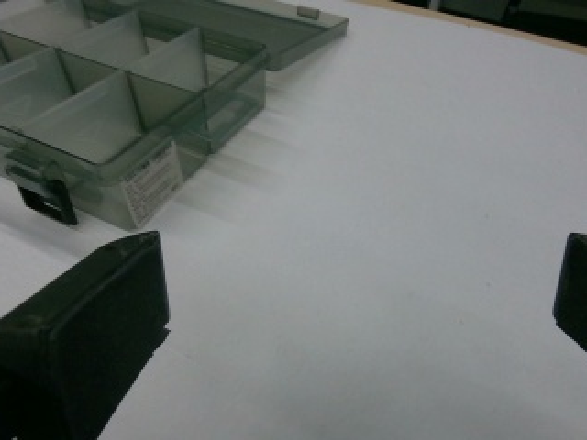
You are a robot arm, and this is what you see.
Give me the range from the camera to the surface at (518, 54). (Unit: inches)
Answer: Looks like 13.1 in.
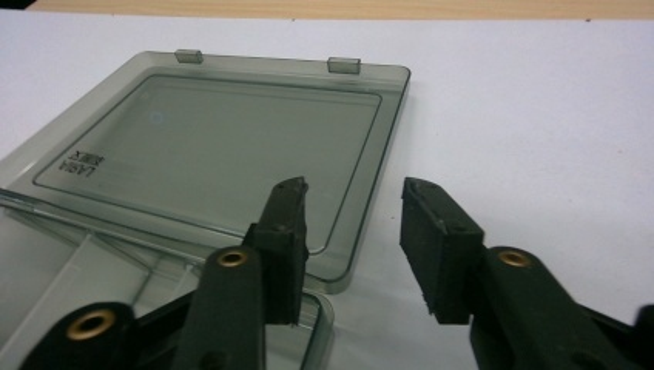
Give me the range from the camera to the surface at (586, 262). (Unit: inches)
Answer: Looks like 5.2 in.
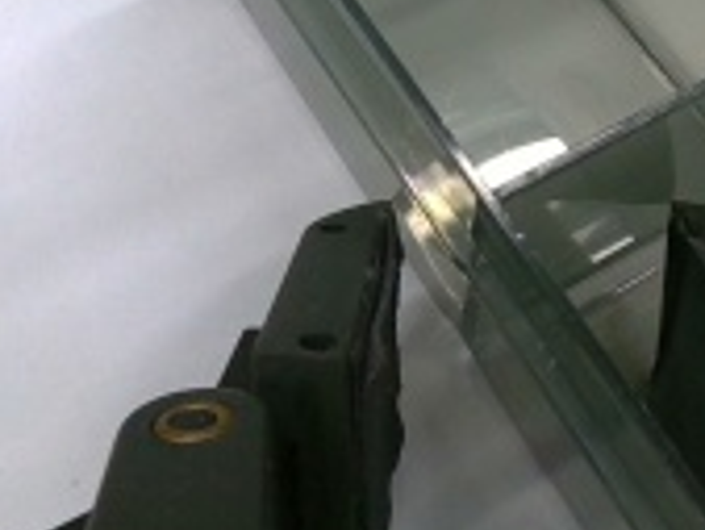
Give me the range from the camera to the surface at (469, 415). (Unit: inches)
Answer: Looks like 4.3 in.
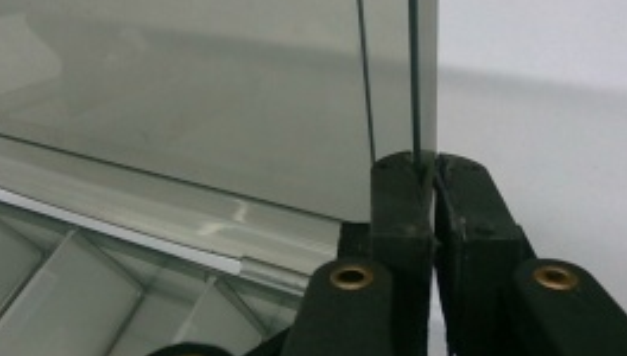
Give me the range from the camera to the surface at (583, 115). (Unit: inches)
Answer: Looks like 7.1 in.
